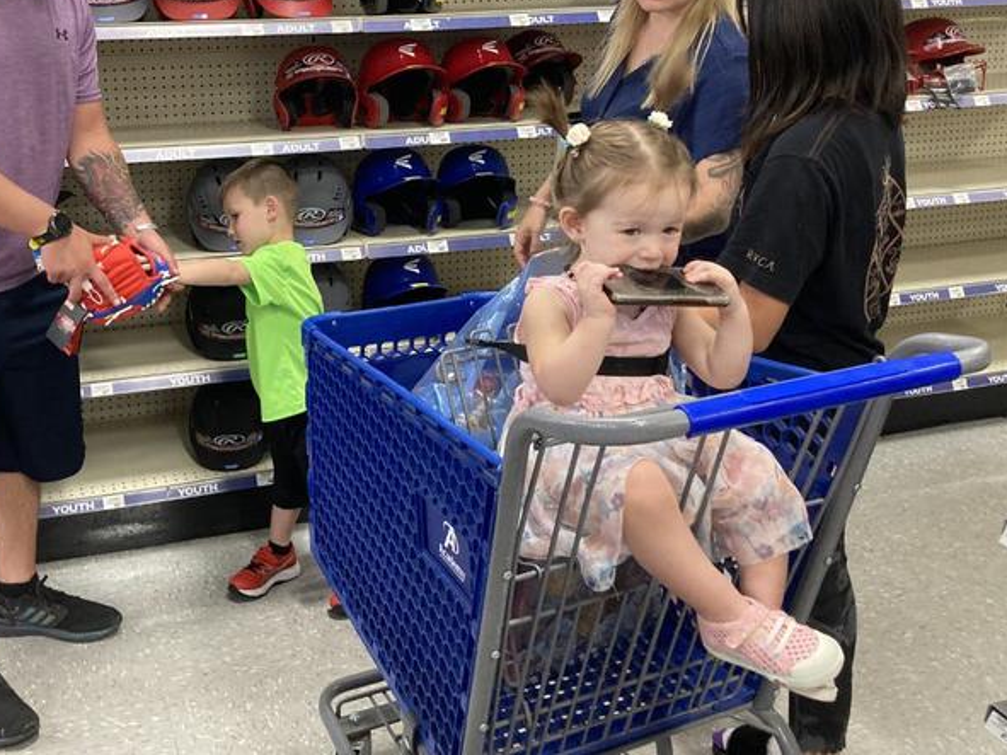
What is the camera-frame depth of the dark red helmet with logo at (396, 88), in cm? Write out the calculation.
Opposite edges: (356, 82), (444, 82)
Physical size parallel to the image plane ≈ 28.2 cm
Size in the image = 444 - 356 = 88 px
Focal length ≈ 1160 px
Depth = focal length * physical size / size in the image = 1160 * 28.2 / 88 = 371.7 cm
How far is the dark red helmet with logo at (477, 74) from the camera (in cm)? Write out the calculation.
Opposite edges: (481, 36), (481, 120)
Physical size parallel to the image plane ≈ 27.5 cm
Size in the image = 120 - 36 = 84 px
Depth = focal length * physical size / size in the image = 1160 * 27.5 / 84 = 379.8 cm
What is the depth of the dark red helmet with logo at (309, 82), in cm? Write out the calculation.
Opposite edges: (314, 44), (314, 128)
Physical size parallel to the image plane ≈ 26.9 cm
Size in the image = 128 - 44 = 84 px
Depth = focal length * physical size / size in the image = 1160 * 26.9 / 84 = 371.5 cm
